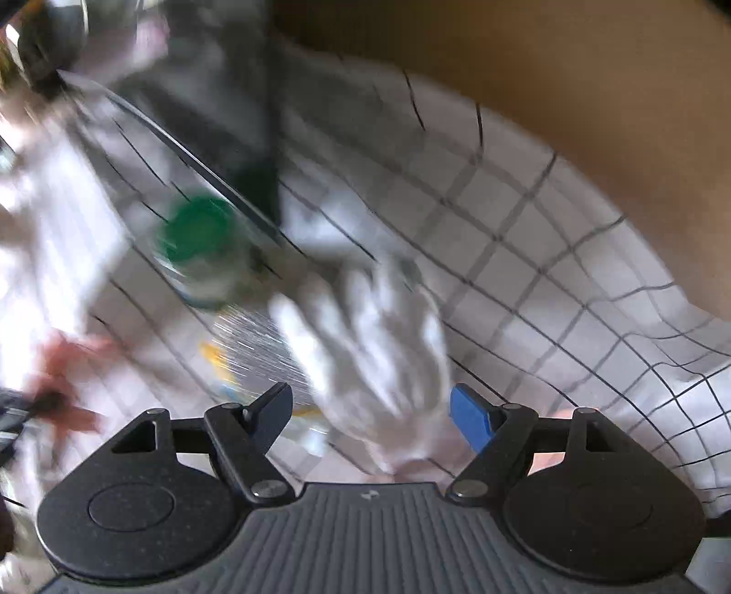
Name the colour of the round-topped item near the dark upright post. Green.
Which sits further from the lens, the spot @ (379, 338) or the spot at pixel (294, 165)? spot at pixel (294, 165)
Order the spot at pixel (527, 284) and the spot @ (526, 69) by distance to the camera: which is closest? spot @ (526, 69)
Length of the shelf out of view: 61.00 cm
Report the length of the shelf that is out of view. The out-of-view shelf is 61.00 cm long.
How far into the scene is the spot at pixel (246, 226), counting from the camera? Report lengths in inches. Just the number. 9.7
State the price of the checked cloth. Can't tell from the photo.
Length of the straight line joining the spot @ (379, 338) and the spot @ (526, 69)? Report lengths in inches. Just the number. 7.9
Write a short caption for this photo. Gripper above items on checked fabric
